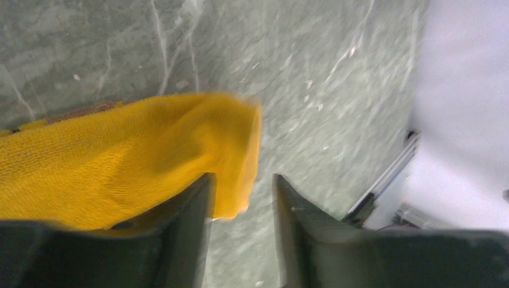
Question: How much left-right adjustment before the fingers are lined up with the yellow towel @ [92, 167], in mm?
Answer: 85 to the left

